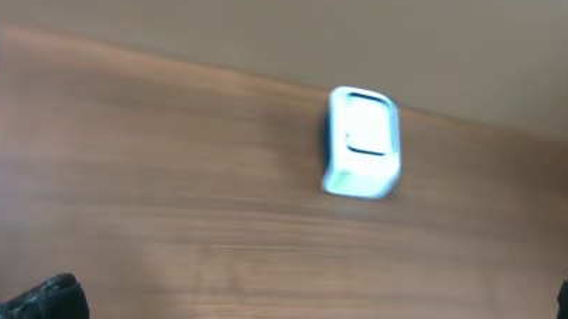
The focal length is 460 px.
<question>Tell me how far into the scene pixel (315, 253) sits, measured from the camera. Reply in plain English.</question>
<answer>The z-distance from the camera to pixel (315, 253) is 53.3 centimeters.</answer>
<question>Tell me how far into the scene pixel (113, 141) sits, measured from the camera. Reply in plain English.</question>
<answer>The z-distance from the camera to pixel (113, 141) is 54.3 centimeters.</answer>
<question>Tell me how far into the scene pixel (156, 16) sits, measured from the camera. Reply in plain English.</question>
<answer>The z-distance from the camera to pixel (156, 16) is 60.3 centimeters.</answer>
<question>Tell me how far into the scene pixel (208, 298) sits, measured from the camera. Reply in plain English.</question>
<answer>The z-distance from the camera to pixel (208, 298) is 46.6 centimeters.</answer>
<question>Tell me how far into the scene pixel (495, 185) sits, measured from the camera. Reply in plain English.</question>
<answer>The z-distance from the camera to pixel (495, 185) is 70.4 centimeters.</answer>
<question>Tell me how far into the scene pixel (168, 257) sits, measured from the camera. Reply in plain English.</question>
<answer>The z-distance from the camera to pixel (168, 257) is 48.0 centimeters.</answer>
